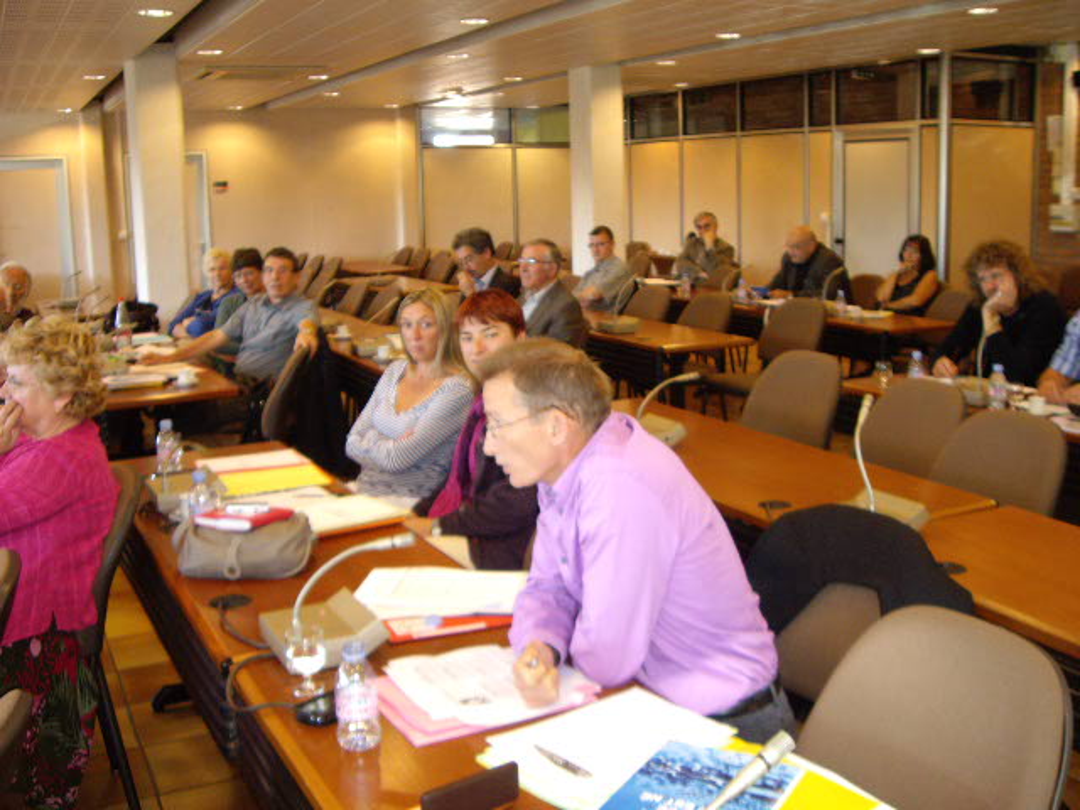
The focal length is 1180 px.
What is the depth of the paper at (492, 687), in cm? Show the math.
Edge pixels: (396, 685), (599, 687)
True span ≈ 33.3 cm
Span in pixels = √((599 − 396)² + (687 − 685)²) = 203 px
Distance from the camera = focal length × true span / span in pixels = 1180 × 33.3 / 203 = 193.6 cm
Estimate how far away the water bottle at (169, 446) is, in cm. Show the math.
Edge pixels: (169, 418), (169, 473)
True span ≈ 16.4 cm
Span in pixels = 473 − 418 = 55 px
Distance from the camera = focal length × true span / span in pixels = 1180 × 16.4 / 55 = 351.9 cm
